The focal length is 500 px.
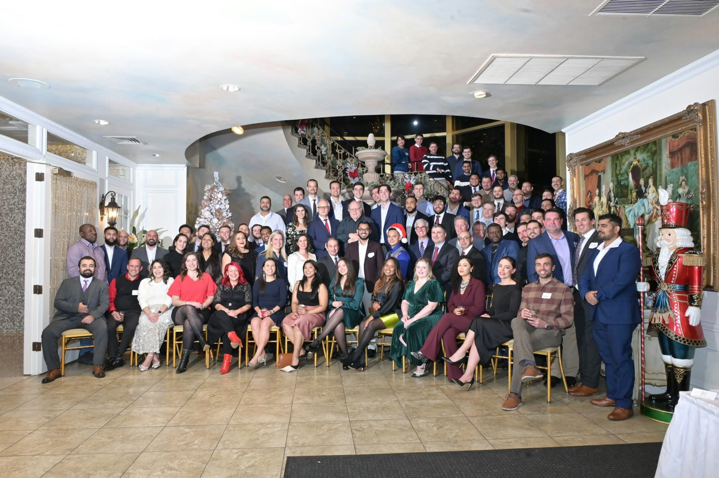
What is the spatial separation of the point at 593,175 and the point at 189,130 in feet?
16.5

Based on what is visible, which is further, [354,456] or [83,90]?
[83,90]

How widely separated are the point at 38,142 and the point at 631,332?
21.1 feet

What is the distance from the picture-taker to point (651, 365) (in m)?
4.30

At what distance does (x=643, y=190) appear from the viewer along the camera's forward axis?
4.96 metres

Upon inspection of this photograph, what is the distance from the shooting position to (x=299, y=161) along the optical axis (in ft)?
32.4

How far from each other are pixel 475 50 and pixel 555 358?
3.13 m

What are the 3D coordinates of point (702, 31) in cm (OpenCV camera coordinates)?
(252, -153, 367)

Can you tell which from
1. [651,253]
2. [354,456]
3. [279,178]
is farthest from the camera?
[279,178]

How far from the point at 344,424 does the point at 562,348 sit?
2.45 meters

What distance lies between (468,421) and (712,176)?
2.86m

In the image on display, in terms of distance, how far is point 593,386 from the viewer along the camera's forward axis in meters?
4.60

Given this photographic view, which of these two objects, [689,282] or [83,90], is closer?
[689,282]

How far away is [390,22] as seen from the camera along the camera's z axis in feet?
11.5

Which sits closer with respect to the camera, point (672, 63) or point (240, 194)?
point (672, 63)

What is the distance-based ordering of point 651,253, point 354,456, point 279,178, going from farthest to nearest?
1. point 279,178
2. point 651,253
3. point 354,456

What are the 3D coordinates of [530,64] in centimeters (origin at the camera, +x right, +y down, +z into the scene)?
(145, -148, 424)

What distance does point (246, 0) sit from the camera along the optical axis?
319 centimetres

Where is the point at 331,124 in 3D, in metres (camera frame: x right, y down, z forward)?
(-0.87, -3.64, 15.84)

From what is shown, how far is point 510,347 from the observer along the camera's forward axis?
465 cm

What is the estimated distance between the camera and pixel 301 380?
508 cm

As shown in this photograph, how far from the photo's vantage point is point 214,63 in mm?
4254

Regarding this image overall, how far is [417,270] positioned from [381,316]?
0.68 meters
